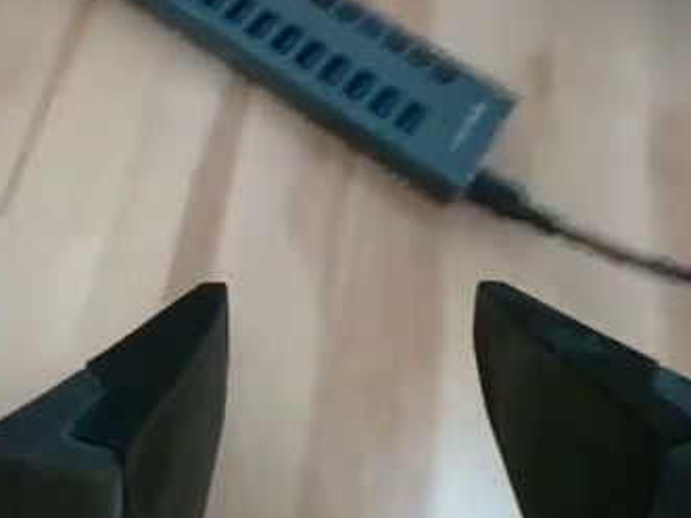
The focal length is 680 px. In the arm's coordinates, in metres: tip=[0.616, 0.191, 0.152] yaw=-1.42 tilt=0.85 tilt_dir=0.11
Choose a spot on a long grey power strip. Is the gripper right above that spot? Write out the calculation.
Long grey power strip: pixel (274, 24)
Where the gripper would land: (296, 445)
Gap right in the image ≈ -0.011 m
Gap up in the image ≈ 0.162 m
Image right, in the arm's axes = (cos(yaw), sin(yaw)) = (cos(-1.42), sin(-1.42)) = (0.150, -0.989)
Image up, in the arm's axes = (-sin(yaw), cos(yaw)) = (0.989, 0.150)
Move = gap right × image right + gap up × image up = -0.011 × (0.150, -0.989) + 0.162 × (0.989, 0.150) = (0.159, 0.035) m
Goal = tip + move = (0.616, 0.191) + (0.159, 0.035) = (0.775, 0.226) m
Length of the move = √(0.159² + 0.035²) = 0.163 m
Lined up (within 0.02 m)? 0.163 ≥ 0.02, so no
